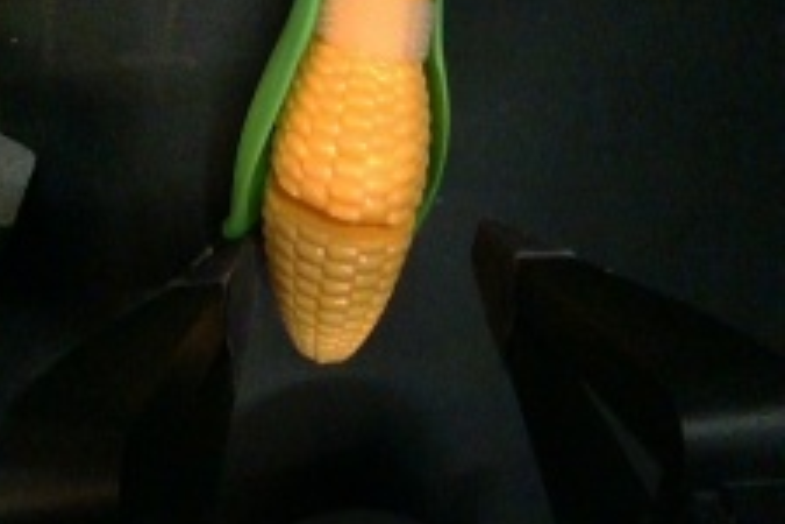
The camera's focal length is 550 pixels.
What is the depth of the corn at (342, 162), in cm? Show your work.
Real size: about 3.6 cm
Edge pixels: (273, 149), (423, 179)
Size in pixels = sqrt((423 - 273)^2 + (179 - 149)^2) = 153 px
Distance from the camera = focal length * real size / size in pixels = 550 * 3.6 / 153 = 12.9 cm
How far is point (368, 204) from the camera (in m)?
0.124
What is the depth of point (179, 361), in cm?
8.9
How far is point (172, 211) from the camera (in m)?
0.144
